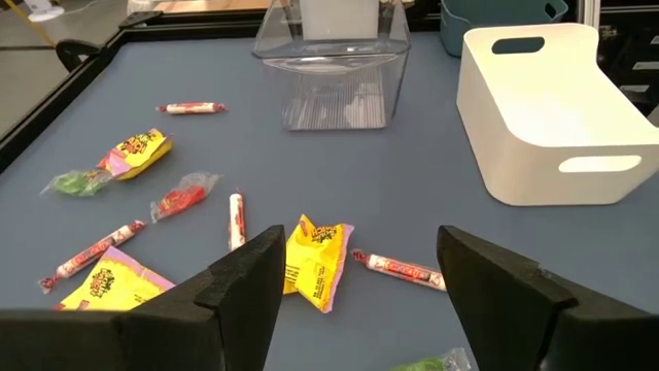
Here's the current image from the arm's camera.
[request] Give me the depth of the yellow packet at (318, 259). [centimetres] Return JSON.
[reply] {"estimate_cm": 26.0}
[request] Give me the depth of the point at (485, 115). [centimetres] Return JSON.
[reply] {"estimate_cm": 31.0}
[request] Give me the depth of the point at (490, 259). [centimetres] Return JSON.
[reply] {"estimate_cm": 7.9}
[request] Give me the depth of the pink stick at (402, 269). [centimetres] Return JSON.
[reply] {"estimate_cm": 26.7}
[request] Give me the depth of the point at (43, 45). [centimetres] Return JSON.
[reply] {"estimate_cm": 263.9}
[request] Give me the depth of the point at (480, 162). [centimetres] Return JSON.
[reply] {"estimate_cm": 33.4}
